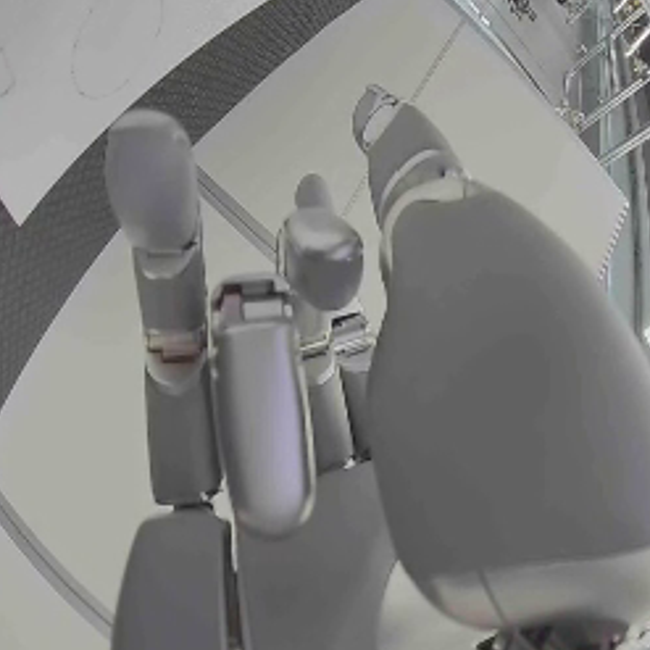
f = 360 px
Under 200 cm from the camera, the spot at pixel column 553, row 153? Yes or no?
Yes.
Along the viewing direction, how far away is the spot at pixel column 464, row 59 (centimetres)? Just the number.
93.7
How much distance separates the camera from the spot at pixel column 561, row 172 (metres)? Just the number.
1.011
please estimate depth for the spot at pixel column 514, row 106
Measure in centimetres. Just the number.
97.1
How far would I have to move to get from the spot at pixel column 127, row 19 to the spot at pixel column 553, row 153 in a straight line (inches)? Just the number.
51.0
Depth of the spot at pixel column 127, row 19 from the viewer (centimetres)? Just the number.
15.8
